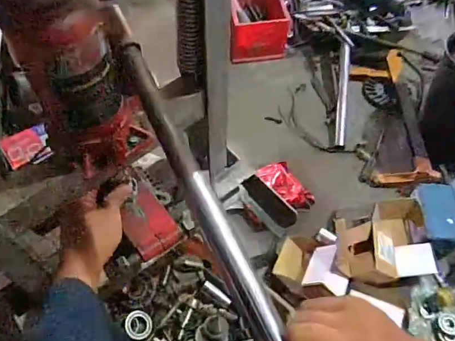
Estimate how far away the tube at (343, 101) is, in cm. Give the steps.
Edge pixels: (346, 42), (339, 148)
Physical size ≈ 23.8 cm
Size in pixels = √((346 − 339)² + (148 − 42)²) = 106 px
Focal length ≈ 420 px
Depth = focal length × physical size ÷ size in pixels = 420 × 23.8 ÷ 106 = 94.3 cm
